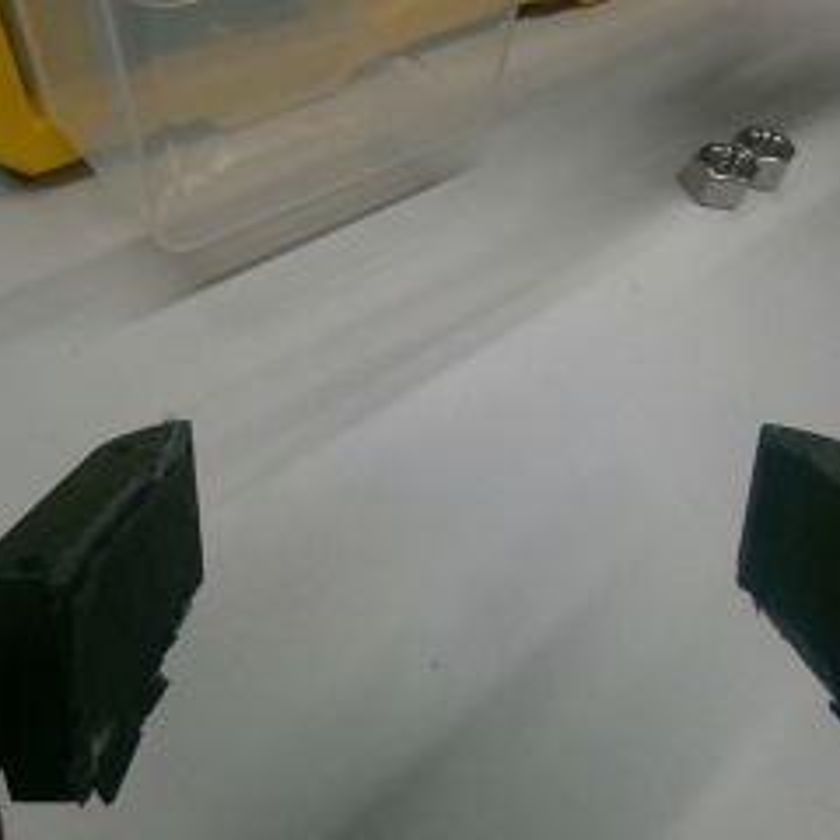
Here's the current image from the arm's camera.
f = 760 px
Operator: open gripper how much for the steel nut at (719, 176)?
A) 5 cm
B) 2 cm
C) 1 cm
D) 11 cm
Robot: B
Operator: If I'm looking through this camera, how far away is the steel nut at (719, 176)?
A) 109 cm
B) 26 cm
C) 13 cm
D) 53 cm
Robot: B
